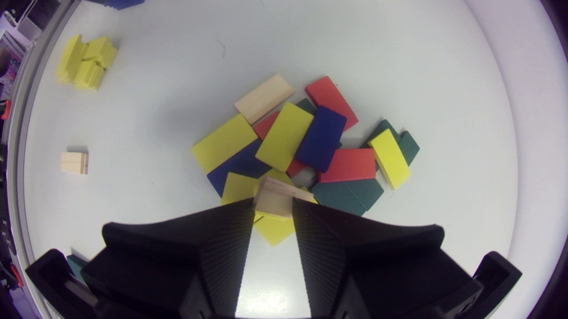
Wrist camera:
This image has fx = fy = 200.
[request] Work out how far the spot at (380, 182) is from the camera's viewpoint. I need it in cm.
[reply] ~14.0 cm
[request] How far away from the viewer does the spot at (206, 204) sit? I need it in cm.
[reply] ~12.8 cm
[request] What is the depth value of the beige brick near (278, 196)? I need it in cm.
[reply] ~12.7 cm
